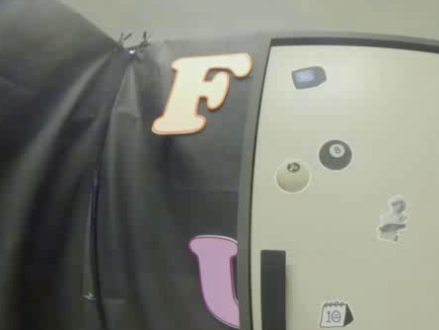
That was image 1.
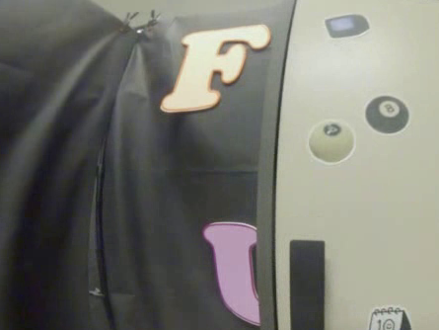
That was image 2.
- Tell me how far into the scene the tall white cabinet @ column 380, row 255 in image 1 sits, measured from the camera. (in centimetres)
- 33.0 centimeters
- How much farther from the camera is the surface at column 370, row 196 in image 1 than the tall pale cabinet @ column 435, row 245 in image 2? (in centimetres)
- 12.9 centimeters
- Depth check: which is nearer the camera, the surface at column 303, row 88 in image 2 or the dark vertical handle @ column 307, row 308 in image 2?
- the dark vertical handle @ column 307, row 308 in image 2
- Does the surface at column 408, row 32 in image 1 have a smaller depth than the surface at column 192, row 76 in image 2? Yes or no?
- no
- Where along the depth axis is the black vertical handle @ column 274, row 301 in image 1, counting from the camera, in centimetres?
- 34.9 centimeters
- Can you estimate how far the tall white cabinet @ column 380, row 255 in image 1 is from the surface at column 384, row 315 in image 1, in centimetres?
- 8.9 centimeters
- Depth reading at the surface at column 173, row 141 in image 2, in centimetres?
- 91.3 centimeters
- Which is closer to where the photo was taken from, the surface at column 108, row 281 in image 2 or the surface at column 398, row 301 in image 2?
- the surface at column 398, row 301 in image 2
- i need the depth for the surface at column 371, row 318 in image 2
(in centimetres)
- 23.4 centimeters
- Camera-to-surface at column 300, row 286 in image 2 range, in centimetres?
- 25.5 centimeters
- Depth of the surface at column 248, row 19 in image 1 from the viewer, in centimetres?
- 237.1 centimeters
